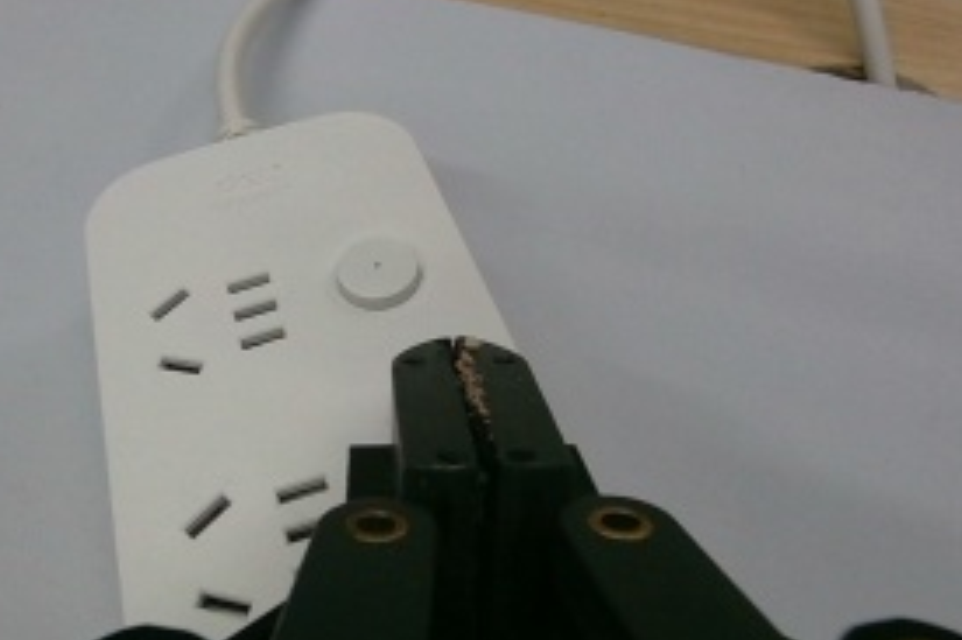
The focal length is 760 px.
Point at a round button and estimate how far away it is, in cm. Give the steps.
Position in the image: (383, 260)
Opposite edges: (337, 274), (421, 274)
Size in the image = 421 − 337 = 84 px
Real size ≈ 1.4 cm
Distance = focal length × real size / size in the image = 760 × 1.4 / 84 = 12.7 cm
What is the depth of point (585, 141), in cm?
19.3
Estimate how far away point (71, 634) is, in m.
0.13
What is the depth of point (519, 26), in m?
0.22
